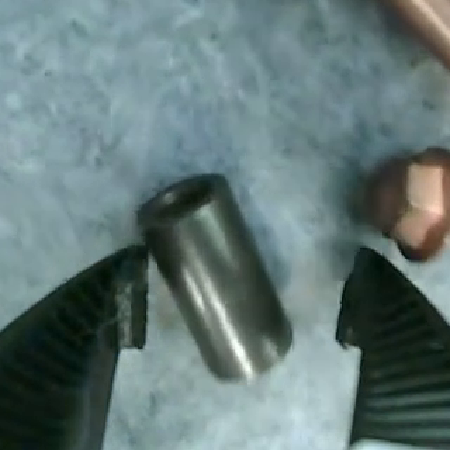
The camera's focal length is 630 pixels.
required jaw opening for the dark sleeve - 0.017 metres
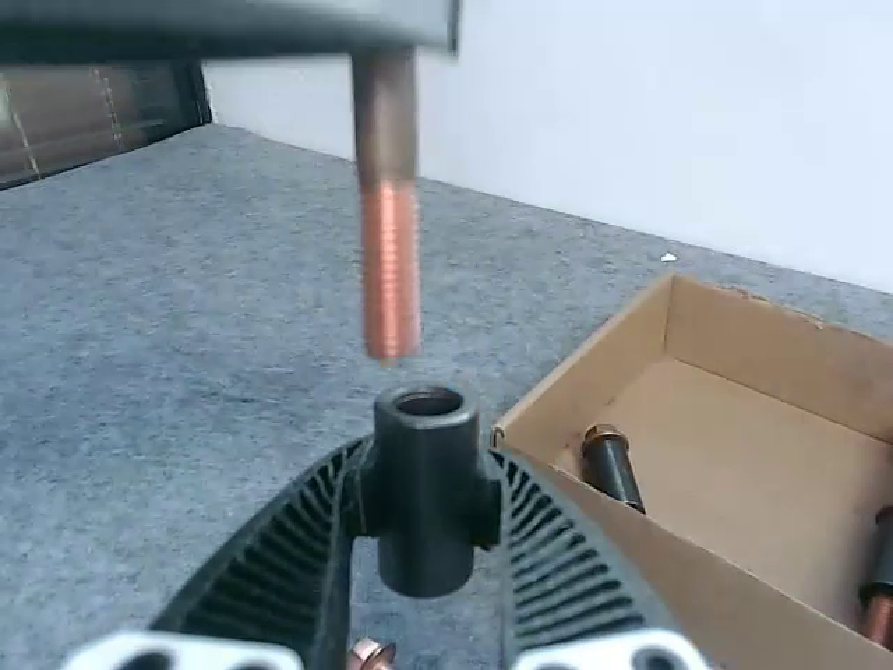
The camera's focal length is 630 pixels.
required jaw opening for the black sleeve - 0.024 metres
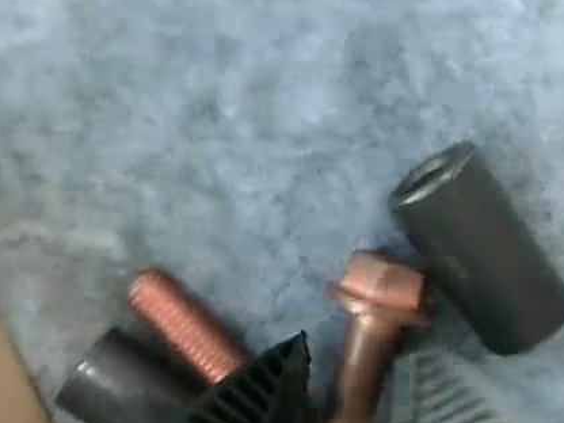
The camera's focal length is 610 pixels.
required jaw opening for the loose sleeve - 0.017 metres
